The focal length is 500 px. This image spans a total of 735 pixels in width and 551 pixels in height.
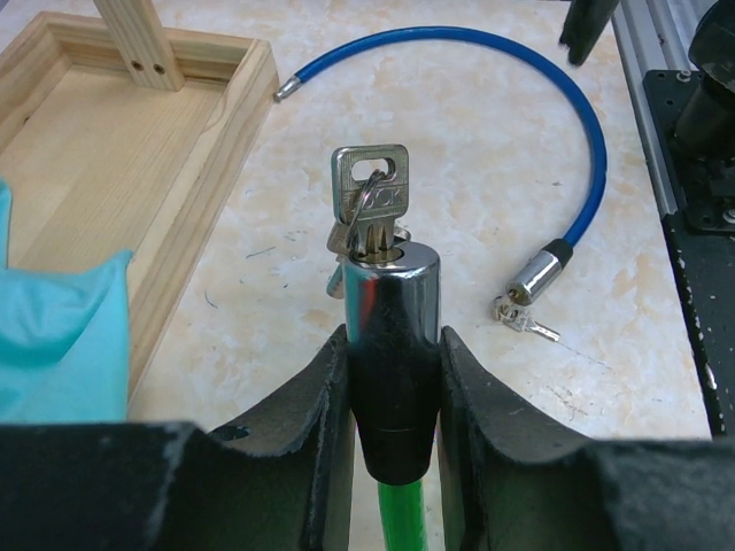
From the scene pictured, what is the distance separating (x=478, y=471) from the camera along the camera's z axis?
72 mm

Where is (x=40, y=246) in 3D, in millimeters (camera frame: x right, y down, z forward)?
(-265, -24, 416)

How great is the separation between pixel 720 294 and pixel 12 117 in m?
0.632

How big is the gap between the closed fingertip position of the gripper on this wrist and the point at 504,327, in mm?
235

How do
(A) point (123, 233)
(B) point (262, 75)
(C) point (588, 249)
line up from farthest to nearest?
(B) point (262, 75)
(A) point (123, 233)
(C) point (588, 249)

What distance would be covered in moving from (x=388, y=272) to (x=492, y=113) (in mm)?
426

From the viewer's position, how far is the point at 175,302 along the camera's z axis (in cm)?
38.5

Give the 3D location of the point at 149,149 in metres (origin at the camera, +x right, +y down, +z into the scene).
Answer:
(-0.199, -0.115, 0.465)

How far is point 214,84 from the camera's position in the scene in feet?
1.655

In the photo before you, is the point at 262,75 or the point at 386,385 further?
the point at 262,75

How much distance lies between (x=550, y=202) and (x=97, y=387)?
0.362 meters

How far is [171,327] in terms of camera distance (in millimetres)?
378

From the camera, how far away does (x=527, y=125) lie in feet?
1.530

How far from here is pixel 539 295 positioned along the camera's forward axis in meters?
0.364

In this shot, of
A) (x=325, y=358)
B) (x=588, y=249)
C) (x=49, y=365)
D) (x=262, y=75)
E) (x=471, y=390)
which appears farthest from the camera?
(x=262, y=75)

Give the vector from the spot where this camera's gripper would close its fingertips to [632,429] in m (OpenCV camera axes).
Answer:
(0.169, 0.084, 0.172)

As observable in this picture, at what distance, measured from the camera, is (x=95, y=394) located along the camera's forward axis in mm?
296

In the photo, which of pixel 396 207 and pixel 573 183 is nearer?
pixel 396 207

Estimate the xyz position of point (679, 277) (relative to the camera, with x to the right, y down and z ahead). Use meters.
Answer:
(0.250, 0.001, 0.380)

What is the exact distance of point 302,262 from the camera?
0.401 meters

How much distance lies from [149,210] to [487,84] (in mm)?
343

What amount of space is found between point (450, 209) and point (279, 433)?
0.365m

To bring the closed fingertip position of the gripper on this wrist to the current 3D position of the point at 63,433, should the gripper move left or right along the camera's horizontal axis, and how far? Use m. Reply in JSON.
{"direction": "left", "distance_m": 0.030}

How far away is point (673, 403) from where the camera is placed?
32.8 centimetres

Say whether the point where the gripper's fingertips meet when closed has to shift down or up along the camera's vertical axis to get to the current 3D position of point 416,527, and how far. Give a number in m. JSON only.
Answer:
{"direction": "down", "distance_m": 0.049}

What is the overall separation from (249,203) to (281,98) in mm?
132

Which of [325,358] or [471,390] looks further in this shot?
[325,358]
